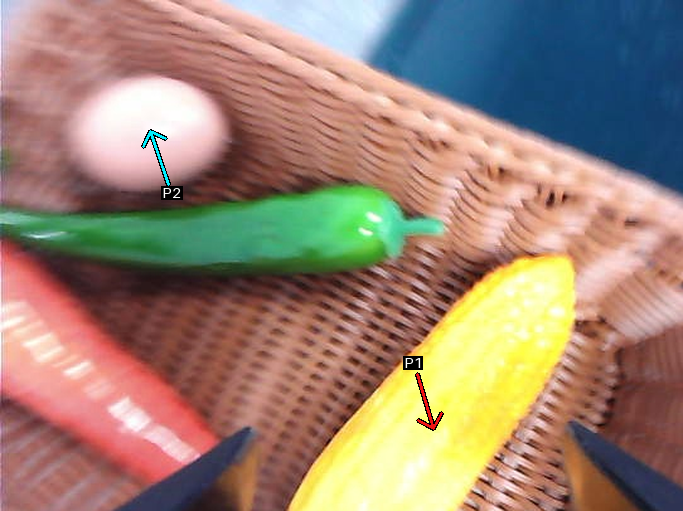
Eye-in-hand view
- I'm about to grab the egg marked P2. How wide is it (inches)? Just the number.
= 1.7
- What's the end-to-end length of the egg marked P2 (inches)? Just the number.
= 2.7
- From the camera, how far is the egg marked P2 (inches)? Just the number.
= 8.8
